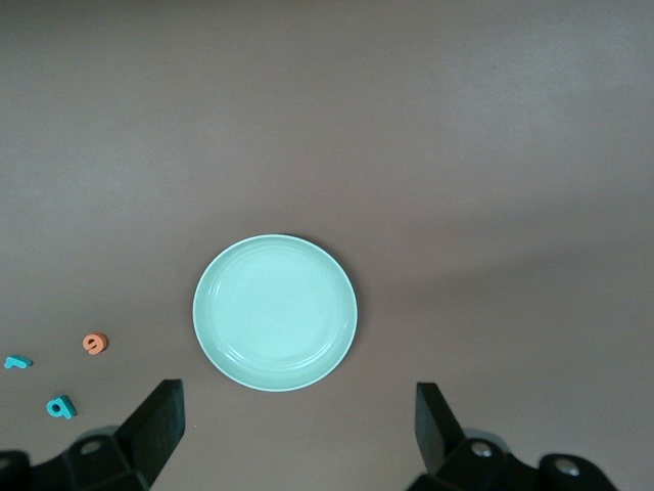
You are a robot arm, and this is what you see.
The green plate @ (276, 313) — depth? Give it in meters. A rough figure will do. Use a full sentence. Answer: The camera is separated from the green plate @ (276, 313) by 0.50 meters.
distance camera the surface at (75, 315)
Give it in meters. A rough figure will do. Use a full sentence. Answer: From the lens, the surface at (75, 315) is about 0.50 meters away.
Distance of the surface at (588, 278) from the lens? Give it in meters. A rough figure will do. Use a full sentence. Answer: From where the picture was taken, the surface at (588, 278) is about 0.50 meters away.
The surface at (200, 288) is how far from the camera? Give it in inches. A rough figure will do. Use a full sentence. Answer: Seen from the camera, the surface at (200, 288) lies at a depth of 19 inches.
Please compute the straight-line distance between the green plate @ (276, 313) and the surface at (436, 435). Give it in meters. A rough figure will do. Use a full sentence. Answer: The direct distance between the green plate @ (276, 313) and the surface at (436, 435) works out to 0.39 meters.
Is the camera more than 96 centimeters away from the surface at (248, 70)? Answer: No.
